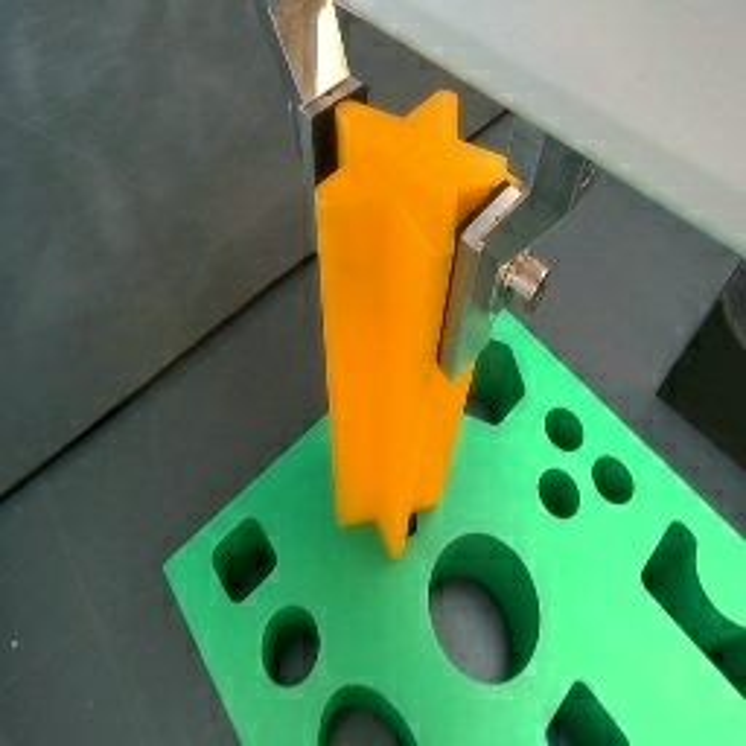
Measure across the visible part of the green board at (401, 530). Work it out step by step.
Physical size ≈ 27.3 cm
Opposite edges: (202, 530), (732, 530)
Apparent size = 732 − 202 = 530 px
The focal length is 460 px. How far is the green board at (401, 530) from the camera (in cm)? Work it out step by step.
Distance from the camera = focal length × physical size / apparent size = 460 × 27.3 / 530 = 23.7 cm
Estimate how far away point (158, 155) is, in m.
0.32
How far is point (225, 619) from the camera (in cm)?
21.3
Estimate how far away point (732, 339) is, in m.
0.28
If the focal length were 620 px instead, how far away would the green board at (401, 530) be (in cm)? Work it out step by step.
Distance from the camera = focal length × physical size / apparent size = 620 × 27.3 / 530 = 31.9 cm
